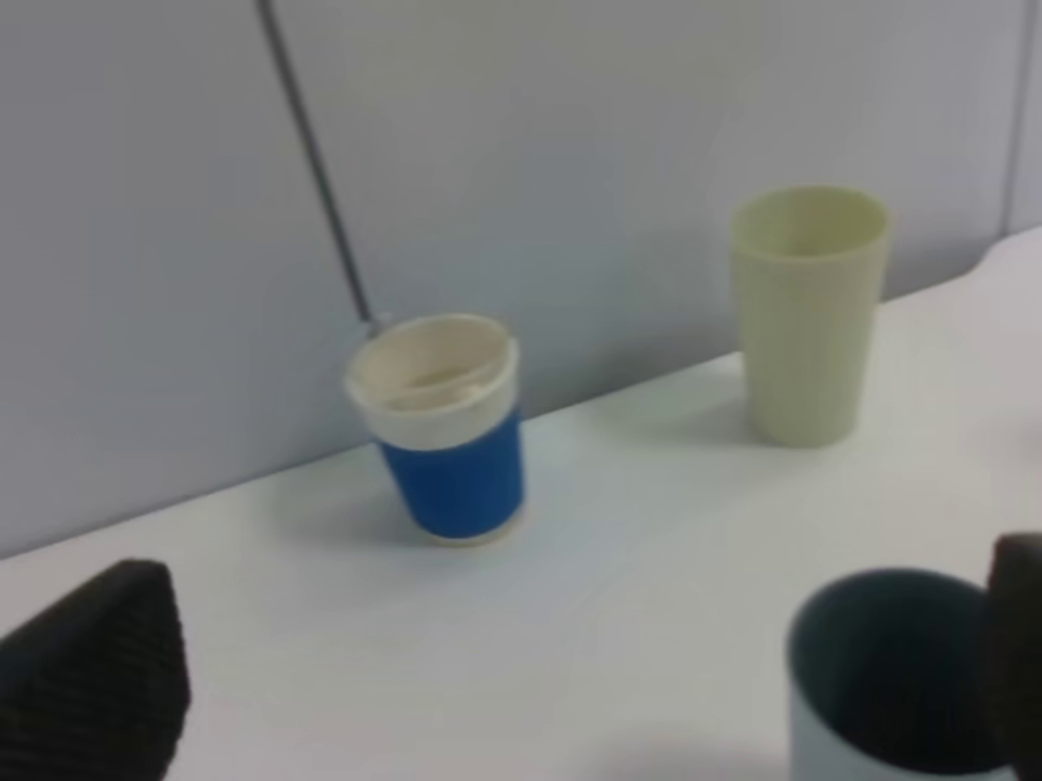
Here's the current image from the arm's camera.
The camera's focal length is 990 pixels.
teleop here, will the pale green cup located at x=805, y=313 fit between the pads at 3 centimetres open?

no

Along the viewing direction, how far away is the pale green cup located at x=805, y=313 in cm? Write numbers in words.

forty-nine centimetres

Measure longest side of the pale green cup located at x=805, y=313. I need it in cm. Write numbers in words.

fourteen centimetres

What's the camera's distance to the blue-and-white cup located at x=442, y=427 in cm? Write numbers in words.

forty-six centimetres

